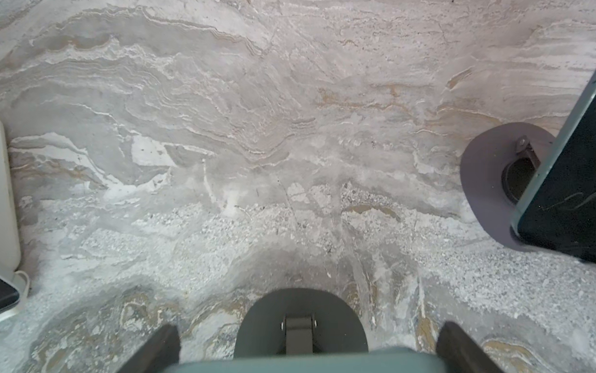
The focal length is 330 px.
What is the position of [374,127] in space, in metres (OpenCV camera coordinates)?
(0.056, -0.041, 0.236)

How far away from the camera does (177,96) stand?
245 millimetres

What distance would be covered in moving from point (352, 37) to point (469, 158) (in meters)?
0.125

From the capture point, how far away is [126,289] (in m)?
0.220

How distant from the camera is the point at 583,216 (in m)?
0.159

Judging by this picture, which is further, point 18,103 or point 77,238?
point 18,103

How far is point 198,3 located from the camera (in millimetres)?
260

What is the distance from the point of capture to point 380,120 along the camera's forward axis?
0.776ft

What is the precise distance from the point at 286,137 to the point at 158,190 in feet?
0.315

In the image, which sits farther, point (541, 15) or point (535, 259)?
point (541, 15)

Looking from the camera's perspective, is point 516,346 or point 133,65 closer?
point 516,346

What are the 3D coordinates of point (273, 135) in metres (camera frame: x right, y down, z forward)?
(-0.018, -0.036, 0.237)

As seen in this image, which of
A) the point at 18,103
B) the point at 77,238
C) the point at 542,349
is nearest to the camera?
the point at 542,349

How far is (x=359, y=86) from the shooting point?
0.242m

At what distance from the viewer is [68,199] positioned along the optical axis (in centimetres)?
23.3

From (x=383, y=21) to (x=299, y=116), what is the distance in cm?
10.4

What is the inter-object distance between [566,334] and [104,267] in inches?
11.69

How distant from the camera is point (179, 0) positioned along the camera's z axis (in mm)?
261

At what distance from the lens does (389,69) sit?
0.801 ft

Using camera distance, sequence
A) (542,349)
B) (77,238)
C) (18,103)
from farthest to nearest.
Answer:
(18,103) → (77,238) → (542,349)

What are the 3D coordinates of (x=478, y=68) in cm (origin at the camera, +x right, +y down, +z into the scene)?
(14.1, -8.7, 24.2)

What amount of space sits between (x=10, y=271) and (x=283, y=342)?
16.6 centimetres

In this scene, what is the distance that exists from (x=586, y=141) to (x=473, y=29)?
146mm
